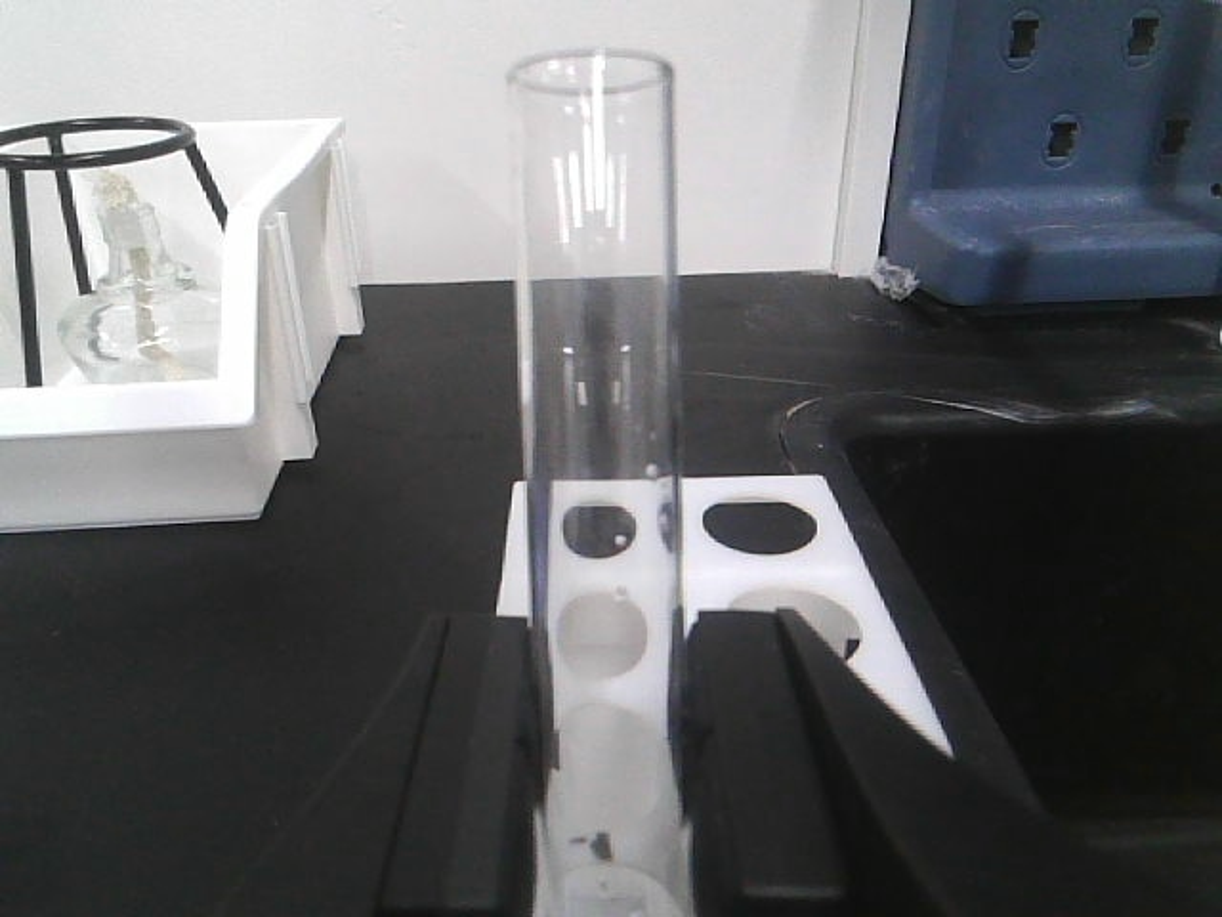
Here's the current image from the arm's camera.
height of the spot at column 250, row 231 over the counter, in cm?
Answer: 11
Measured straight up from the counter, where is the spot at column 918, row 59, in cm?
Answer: 13
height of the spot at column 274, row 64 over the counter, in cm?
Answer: 13
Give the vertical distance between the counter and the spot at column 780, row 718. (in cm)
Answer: 13
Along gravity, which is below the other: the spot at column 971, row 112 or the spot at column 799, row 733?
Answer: spot at column 971, row 112
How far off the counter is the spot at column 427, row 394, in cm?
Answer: 0
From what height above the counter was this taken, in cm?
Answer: 21
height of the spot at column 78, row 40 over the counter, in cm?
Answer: 14
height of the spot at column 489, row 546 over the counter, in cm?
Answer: 0
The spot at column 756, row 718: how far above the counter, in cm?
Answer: 14
